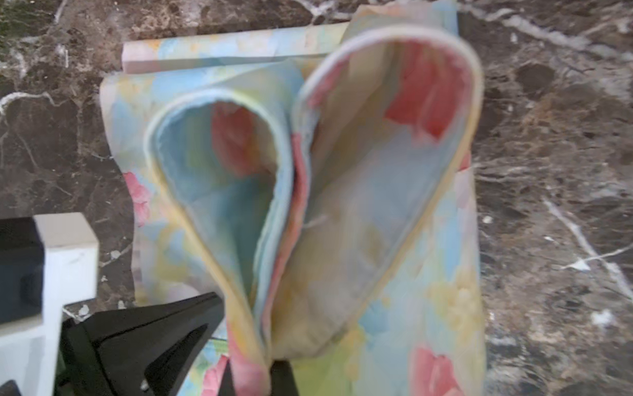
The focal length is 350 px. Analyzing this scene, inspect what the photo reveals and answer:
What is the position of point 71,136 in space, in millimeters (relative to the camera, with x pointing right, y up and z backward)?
(-191, 45, -239)

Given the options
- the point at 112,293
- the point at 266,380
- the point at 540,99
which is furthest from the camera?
the point at 112,293

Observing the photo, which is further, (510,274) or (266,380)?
(510,274)

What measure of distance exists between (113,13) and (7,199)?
0.178 meters

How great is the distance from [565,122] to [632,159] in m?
0.032

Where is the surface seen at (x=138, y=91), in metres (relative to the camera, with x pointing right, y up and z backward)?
(-0.121, 0.068, -0.214)

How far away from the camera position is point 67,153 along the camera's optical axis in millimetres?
241

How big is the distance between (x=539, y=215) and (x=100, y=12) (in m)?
0.300

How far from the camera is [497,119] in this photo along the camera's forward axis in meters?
0.196

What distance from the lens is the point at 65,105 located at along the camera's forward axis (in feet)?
0.774

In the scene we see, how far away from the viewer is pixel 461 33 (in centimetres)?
19.2

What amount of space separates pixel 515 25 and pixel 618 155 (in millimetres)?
76

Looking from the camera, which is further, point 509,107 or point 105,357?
point 509,107

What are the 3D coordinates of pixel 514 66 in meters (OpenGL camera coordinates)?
(0.098, 0.064, -0.191)

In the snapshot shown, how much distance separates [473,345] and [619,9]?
17.0 centimetres

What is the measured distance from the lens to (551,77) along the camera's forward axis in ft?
0.624

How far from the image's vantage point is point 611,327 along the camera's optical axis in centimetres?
20.4

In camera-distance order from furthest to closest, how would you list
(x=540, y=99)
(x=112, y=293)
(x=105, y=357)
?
(x=112, y=293)
(x=540, y=99)
(x=105, y=357)

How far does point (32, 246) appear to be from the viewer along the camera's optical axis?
4.70 inches

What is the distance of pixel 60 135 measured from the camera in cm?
24.0

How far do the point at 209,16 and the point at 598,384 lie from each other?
290 mm

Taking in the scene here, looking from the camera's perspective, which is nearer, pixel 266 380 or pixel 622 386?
pixel 266 380

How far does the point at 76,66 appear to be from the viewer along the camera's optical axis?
0.753 ft
